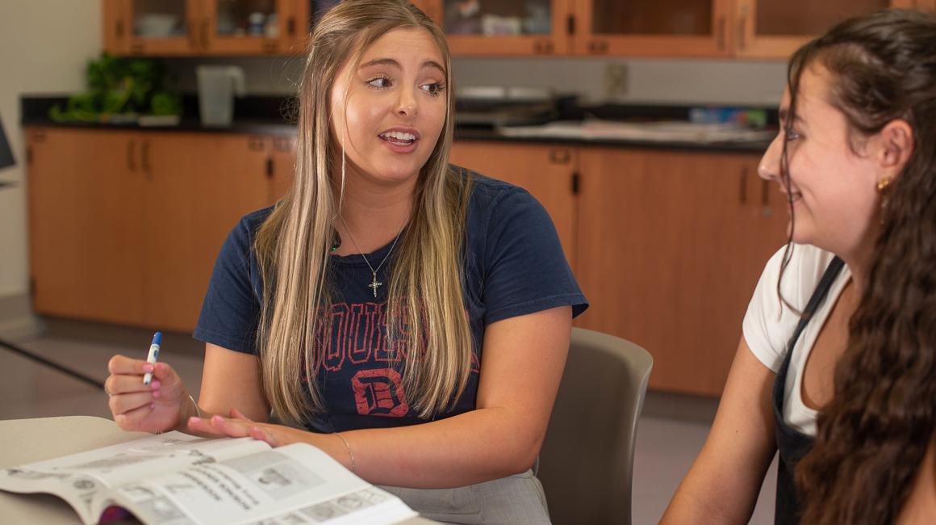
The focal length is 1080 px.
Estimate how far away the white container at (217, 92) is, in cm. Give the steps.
Endpoints: (220, 65), (220, 127)
Actual span ≈ 24.6 cm
Apparent span = 127 - 65 = 62 px
Depth = focal length * actual span / apparent span = 1080 * 24.6 / 62 = 428.5 cm
